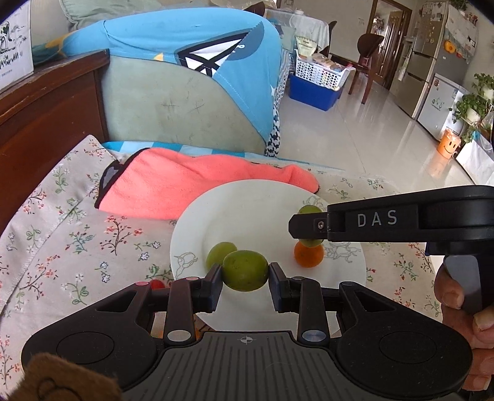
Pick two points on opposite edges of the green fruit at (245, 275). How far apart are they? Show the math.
Real span ≈ 2.6 cm
Edges: (245, 250), (245, 291)
Apparent span = 291 − 250 = 41 px
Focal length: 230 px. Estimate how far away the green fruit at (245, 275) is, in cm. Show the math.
Distance from the camera = focal length × real span / apparent span = 230 × 2.6 / 41 = 14.6 cm
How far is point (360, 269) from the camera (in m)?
0.218
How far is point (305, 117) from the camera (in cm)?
138.2
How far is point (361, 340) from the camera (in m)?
0.055
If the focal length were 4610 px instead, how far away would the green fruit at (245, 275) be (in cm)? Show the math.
Distance from the camera = focal length × real span / apparent span = 4610 × 2.6 / 41 = 292.3 cm
